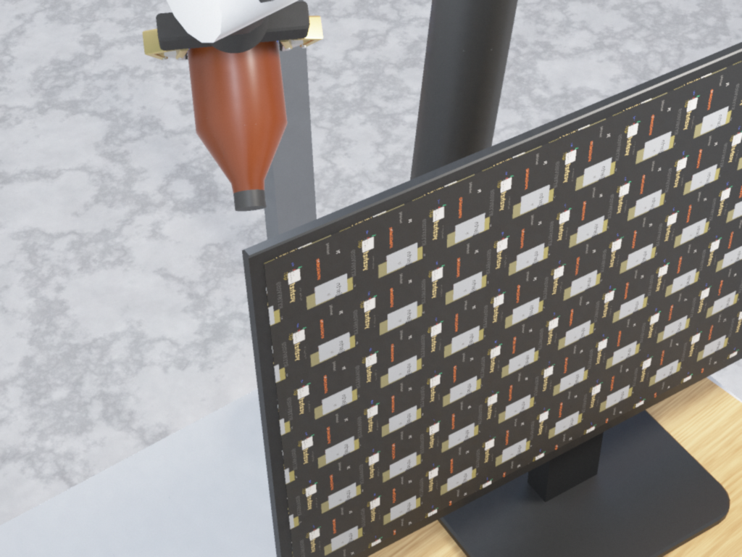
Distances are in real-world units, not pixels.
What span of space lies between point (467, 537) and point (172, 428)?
1.327 metres

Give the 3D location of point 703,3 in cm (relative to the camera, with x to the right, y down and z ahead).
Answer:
(79.5, -65.6, 331.5)

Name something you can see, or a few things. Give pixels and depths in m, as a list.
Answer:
- bottle (240, 114): 1.287 m

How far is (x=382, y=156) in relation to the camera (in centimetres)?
292.1

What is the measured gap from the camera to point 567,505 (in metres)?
1.156

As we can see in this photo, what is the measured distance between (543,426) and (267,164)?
41.0 centimetres

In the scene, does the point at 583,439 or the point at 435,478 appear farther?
the point at 583,439

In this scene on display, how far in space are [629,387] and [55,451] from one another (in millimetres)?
1479

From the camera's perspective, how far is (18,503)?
2.282 meters

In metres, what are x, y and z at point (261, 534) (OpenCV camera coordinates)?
(-0.091, 0.213, 1.154)

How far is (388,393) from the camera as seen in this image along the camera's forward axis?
3.036 feet

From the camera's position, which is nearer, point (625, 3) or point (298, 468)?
point (298, 468)

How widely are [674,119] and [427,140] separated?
0.239m

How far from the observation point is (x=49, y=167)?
9.559 ft

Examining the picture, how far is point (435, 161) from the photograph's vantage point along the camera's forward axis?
3.622 ft

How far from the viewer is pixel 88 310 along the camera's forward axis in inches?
102.52

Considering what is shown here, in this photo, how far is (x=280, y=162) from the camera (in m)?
2.347

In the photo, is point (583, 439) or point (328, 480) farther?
point (583, 439)
